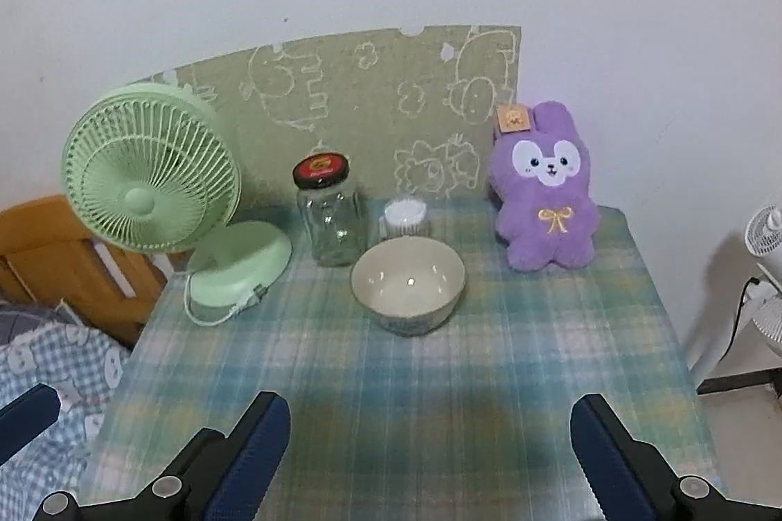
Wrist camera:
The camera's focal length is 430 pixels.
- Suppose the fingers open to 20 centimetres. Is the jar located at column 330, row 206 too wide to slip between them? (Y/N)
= N
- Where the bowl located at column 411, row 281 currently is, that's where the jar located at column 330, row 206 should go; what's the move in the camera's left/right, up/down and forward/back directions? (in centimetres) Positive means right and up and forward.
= [9.8, -9.0, 0.2]
